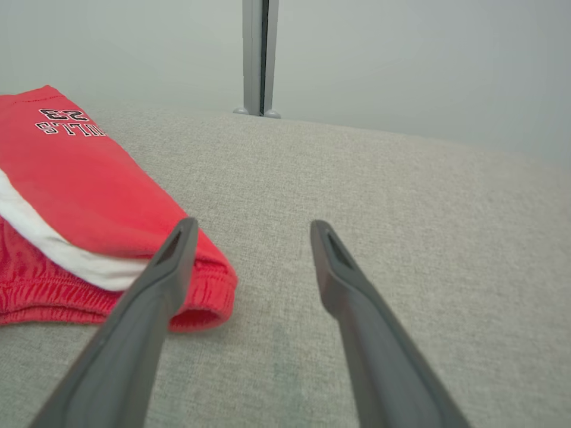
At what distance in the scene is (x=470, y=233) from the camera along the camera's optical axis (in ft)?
0.74

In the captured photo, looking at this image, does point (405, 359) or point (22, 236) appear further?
point (22, 236)

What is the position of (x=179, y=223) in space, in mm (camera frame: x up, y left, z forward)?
(-3, 36, 96)

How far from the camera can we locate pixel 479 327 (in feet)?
0.56

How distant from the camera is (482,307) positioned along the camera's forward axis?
0.588 ft

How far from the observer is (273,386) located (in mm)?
136

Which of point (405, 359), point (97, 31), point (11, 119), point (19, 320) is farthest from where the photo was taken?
point (97, 31)

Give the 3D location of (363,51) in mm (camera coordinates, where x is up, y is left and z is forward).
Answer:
(301, -142, 544)

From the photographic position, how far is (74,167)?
174 millimetres

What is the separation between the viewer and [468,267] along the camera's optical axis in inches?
7.91

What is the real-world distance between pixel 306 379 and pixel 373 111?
0.58 metres

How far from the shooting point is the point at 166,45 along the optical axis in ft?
1.89

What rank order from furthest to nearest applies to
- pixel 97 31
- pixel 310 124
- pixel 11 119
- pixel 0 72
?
pixel 0 72 > pixel 97 31 > pixel 310 124 > pixel 11 119

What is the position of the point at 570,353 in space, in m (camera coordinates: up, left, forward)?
(-0.076, -0.154, 0.163)

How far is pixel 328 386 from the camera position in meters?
0.14

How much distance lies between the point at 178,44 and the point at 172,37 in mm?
17

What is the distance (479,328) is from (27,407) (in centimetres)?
23.1

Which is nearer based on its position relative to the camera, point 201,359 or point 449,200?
point 201,359

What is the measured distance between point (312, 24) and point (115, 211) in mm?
529

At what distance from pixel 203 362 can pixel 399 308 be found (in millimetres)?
112

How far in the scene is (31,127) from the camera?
212mm

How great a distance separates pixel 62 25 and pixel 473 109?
0.87 m

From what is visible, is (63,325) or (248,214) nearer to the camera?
(63,325)
